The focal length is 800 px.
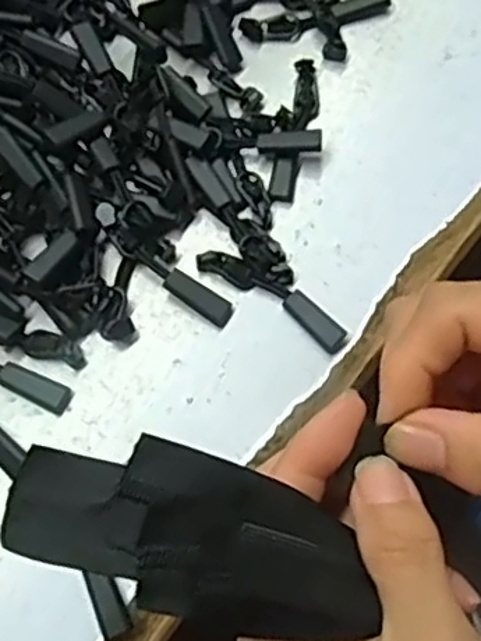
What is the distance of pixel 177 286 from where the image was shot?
27.4 cm

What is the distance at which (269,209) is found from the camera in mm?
283

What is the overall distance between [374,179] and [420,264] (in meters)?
0.04

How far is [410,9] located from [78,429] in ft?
0.68

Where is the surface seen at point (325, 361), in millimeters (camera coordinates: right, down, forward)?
(29, 14, 269)

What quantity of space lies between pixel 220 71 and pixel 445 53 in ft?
0.29

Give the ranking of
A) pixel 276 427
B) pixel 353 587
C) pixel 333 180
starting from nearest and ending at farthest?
pixel 353 587 → pixel 276 427 → pixel 333 180

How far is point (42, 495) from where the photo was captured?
191mm

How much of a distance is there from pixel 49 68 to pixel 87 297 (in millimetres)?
98

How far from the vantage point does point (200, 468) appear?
192 mm

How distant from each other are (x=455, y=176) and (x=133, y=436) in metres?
0.15

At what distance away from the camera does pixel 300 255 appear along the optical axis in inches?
11.11

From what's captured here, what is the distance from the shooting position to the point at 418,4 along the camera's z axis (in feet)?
1.03

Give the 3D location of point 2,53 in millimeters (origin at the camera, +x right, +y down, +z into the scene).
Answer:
(-88, -99, 296)

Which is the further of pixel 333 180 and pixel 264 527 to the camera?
pixel 333 180

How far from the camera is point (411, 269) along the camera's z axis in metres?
0.28

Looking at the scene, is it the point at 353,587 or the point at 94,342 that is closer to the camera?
the point at 353,587

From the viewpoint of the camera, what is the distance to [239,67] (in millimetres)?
306

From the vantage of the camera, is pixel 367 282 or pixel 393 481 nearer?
pixel 393 481

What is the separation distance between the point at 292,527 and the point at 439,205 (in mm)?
145

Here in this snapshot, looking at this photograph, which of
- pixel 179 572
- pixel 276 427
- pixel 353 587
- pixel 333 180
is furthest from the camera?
pixel 333 180

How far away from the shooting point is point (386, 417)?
0.21 meters

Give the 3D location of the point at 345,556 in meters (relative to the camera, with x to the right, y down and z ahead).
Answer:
(0.026, 0.059, 0.199)
